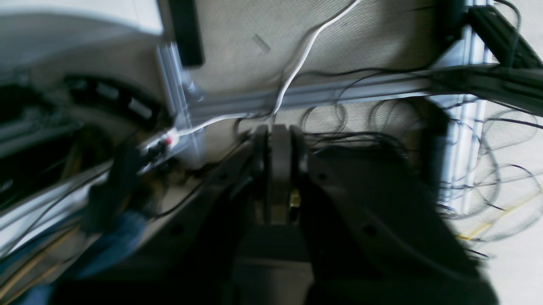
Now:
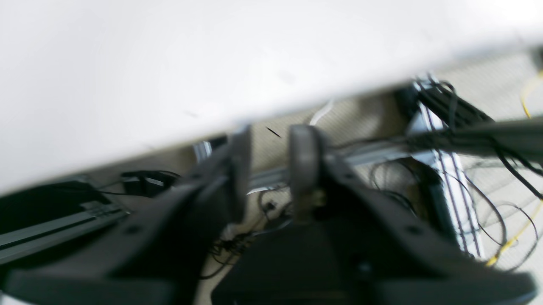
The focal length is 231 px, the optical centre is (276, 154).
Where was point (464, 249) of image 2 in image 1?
[447, 202]
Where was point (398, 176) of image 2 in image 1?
[402, 118]
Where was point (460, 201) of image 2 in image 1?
[464, 155]
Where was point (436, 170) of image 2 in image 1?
[449, 116]
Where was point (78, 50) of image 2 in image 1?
out of view
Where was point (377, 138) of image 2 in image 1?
[394, 69]
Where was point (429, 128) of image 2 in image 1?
[465, 61]
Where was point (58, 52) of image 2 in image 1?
out of view
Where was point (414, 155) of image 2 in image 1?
[431, 95]
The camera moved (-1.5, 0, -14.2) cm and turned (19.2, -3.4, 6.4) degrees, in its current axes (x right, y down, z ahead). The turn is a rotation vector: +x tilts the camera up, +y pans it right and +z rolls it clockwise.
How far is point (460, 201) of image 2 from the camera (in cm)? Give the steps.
Same point in image 1: (464, 155)
Lens distortion: small
Without the rotation = (464, 155) rotated by (-19.2, 3.4, -6.4) degrees = (501, 213)
Disparity in x = 501 − 460 = 41 px
Pixels from centre = 501 − 276 = 225 px
Depth = (focal length × move right − pixels from centre × move ahead) ÷ disparity = (231 × (-1.5) − 225 × (-14.2)) ÷ 41 = (-346.5 − (-3195)) ÷ 41 = 2848.5 ÷ 41 = 69.5 cm
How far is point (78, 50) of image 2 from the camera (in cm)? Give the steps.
Same point in image 1: out of view, so can't triangulate
Estimated depth ≈ 13.9 cm
